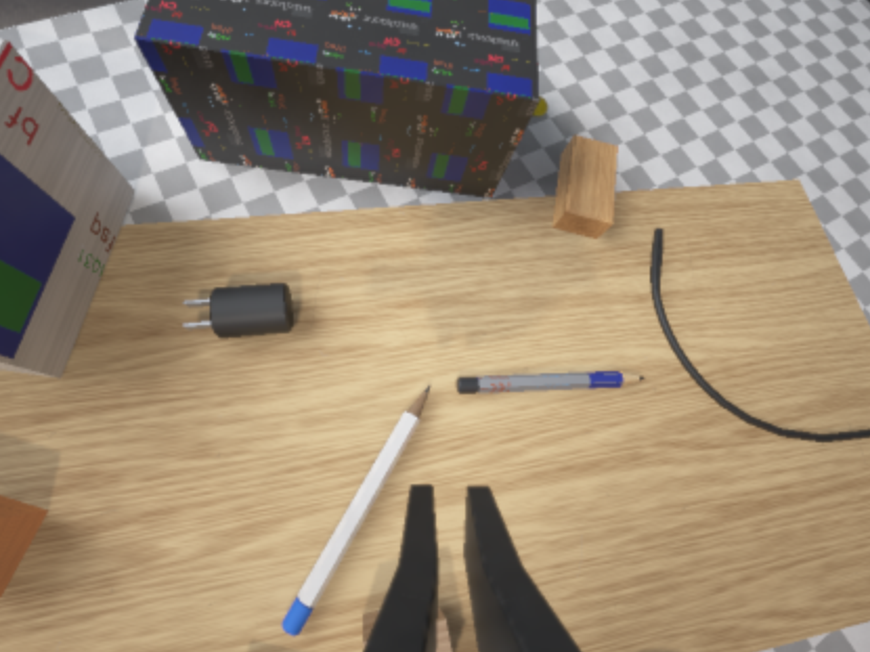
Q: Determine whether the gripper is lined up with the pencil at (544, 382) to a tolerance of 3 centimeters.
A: no
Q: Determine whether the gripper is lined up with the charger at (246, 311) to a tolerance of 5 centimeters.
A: no
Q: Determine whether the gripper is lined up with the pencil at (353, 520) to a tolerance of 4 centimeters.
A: no
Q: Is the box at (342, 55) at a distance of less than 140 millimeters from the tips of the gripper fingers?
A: no
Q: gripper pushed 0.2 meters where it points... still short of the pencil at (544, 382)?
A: no
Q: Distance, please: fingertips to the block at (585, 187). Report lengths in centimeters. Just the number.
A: 23.2
